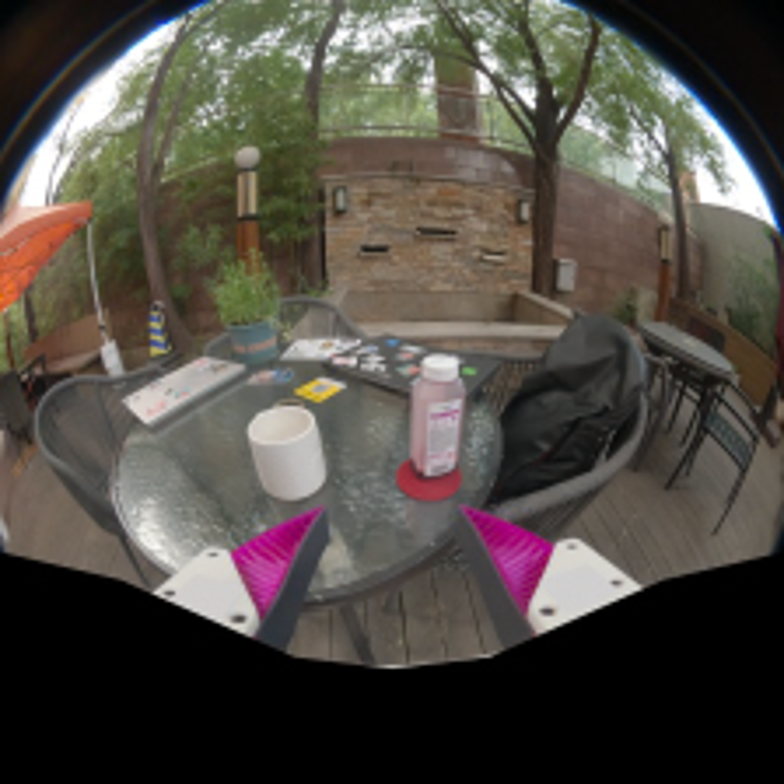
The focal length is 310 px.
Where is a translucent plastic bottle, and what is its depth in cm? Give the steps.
Location: (439, 393)
Endpoints: (411, 414), (463, 414)
Apparent span = 463 - 411 = 52 px
True span ≈ 6.5 cm
Distance from the camera = focal length * true span / apparent span = 310 * 6.5 / 52 = 38.8 cm
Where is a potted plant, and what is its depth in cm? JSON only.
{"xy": [246, 299], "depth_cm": 69.4}
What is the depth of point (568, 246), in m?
3.399
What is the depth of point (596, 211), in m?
3.117
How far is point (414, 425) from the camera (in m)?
0.388
